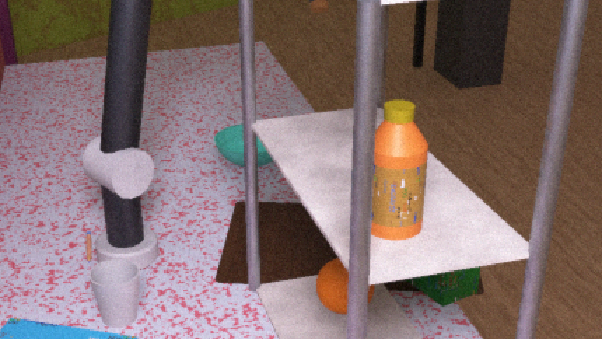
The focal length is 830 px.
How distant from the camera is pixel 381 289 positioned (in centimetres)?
125.8

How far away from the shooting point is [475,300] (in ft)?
8.11

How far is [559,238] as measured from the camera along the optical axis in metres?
2.79

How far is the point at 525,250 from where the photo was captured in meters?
0.85

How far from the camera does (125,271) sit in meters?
1.20

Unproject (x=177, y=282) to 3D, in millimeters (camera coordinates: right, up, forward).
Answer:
(-192, -175, 1279)

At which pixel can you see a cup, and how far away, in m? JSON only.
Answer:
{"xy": [118, 297], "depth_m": 1.142}

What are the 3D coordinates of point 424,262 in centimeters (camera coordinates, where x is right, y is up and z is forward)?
(12.0, -9.1, 82.6)

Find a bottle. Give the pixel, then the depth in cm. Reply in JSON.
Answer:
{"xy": [398, 174], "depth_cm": 83.1}

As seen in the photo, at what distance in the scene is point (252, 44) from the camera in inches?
42.97

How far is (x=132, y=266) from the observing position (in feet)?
3.89

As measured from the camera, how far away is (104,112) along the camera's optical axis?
122.9 centimetres
